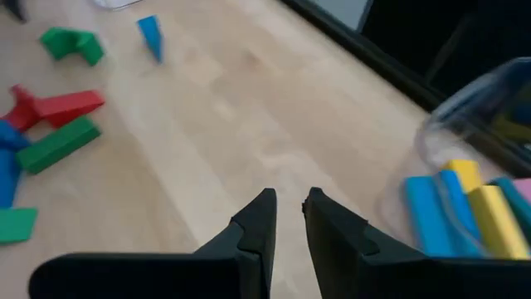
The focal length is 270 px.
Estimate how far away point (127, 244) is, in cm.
23.6
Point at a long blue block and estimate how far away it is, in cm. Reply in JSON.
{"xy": [428, 217], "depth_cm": 23.9}
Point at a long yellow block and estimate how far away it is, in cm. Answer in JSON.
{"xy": [502, 235], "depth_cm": 20.7}
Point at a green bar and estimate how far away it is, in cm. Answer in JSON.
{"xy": [76, 133], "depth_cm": 28.0}
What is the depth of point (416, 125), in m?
0.31
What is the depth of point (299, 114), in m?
0.32
